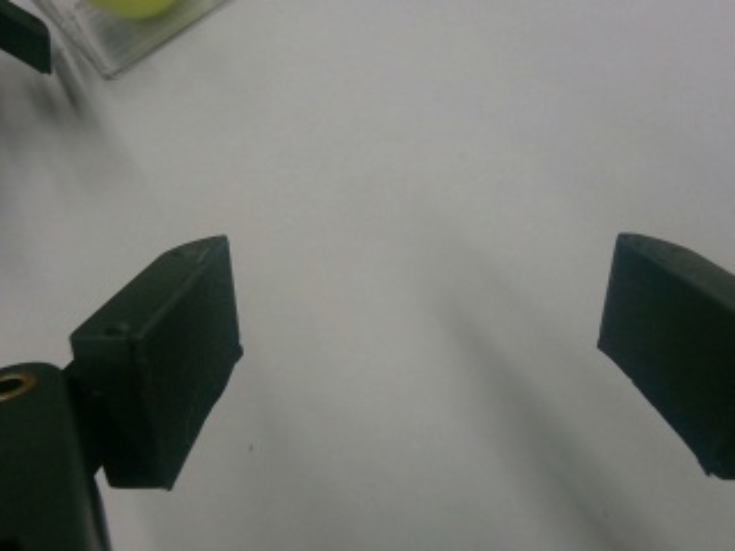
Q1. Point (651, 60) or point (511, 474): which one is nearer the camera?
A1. Point (511, 474).

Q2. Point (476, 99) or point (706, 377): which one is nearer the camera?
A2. Point (706, 377).

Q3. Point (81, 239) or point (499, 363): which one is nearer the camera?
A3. Point (499, 363).

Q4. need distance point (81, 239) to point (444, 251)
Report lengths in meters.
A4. About 0.174 m.

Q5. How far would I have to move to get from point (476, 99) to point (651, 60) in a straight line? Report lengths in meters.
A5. About 0.072 m.

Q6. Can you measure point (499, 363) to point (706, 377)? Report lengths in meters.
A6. About 0.090 m.

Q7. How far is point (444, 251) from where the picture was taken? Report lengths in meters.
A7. About 0.187 m.

